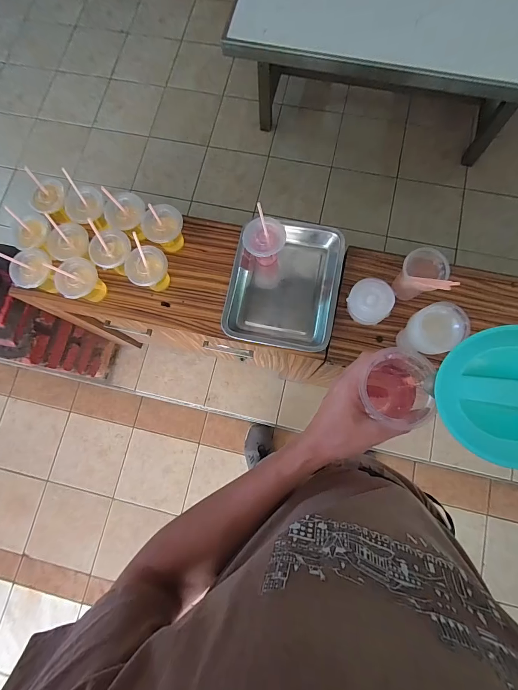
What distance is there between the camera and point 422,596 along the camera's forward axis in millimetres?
255

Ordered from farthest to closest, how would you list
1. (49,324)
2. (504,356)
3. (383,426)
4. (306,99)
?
1. (306,99)
2. (49,324)
3. (383,426)
4. (504,356)

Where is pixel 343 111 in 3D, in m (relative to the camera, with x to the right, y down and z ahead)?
(0.391, -1.082, 1.528)

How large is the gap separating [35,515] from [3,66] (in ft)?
6.827

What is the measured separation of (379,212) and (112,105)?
138.3 centimetres

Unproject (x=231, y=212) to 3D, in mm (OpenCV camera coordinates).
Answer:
(-122, -595, 1478)

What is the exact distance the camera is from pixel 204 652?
19.7 cm

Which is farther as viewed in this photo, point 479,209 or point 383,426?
point 479,209

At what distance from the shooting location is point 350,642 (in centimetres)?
19.7

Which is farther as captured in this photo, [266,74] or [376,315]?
[266,74]

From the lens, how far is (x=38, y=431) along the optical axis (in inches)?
55.82

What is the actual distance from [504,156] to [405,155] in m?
0.508

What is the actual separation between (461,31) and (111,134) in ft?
4.778

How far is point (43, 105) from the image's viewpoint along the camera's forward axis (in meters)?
1.592

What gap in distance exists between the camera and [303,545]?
0.285m

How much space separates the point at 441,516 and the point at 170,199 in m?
1.501

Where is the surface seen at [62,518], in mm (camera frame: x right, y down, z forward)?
(-807, 713, 1360)

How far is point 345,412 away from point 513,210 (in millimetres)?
1541

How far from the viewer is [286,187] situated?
1.484m

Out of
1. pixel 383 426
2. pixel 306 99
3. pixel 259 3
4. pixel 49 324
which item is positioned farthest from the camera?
pixel 306 99

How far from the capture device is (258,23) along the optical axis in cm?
112.9

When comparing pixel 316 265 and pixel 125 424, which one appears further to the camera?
pixel 125 424

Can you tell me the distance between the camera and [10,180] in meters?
1.545
